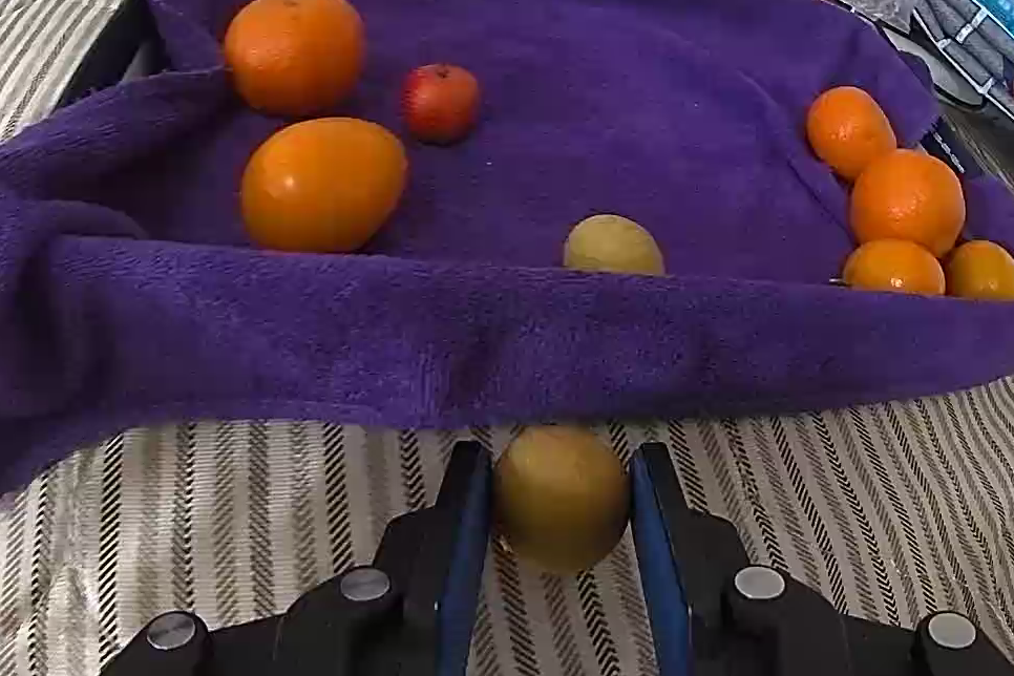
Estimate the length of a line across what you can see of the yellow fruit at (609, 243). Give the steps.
Real size ≈ 2.2 cm
Edge pixels: (565, 241), (659, 247)
Apparent size = √((659 - 565)² + (247 - 241)²) = 94 px
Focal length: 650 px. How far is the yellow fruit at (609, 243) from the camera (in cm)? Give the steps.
Depth = focal length × real size / apparent size = 650 × 2.2 / 94 = 15.2 cm
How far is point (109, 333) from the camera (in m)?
0.095
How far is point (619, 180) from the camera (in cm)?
19.5
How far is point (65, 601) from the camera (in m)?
0.084
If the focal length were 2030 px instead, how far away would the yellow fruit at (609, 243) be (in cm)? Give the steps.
Depth = focal length × real size / apparent size = 2030 × 2.2 / 94 = 47.5 cm
